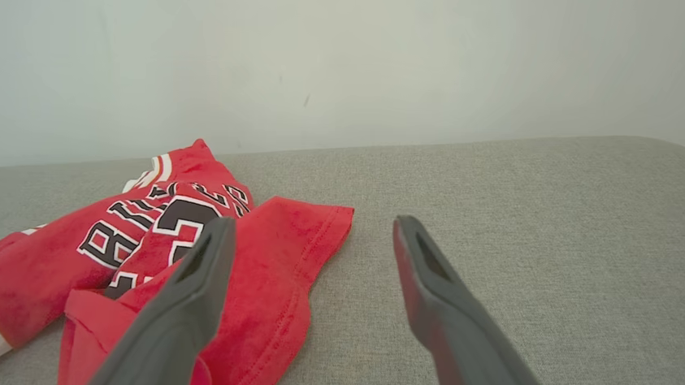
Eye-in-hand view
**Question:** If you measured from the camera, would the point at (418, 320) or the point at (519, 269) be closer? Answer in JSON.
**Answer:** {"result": "point at (418, 320)"}

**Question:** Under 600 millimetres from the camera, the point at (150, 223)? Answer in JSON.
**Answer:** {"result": true}

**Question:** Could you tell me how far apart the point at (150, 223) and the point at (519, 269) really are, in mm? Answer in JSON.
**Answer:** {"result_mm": 245}

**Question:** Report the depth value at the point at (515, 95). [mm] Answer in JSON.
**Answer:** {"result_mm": 535}

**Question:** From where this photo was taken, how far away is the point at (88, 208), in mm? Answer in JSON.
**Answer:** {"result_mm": 272}

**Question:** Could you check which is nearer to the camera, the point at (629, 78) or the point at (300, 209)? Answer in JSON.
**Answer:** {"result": "point at (300, 209)"}

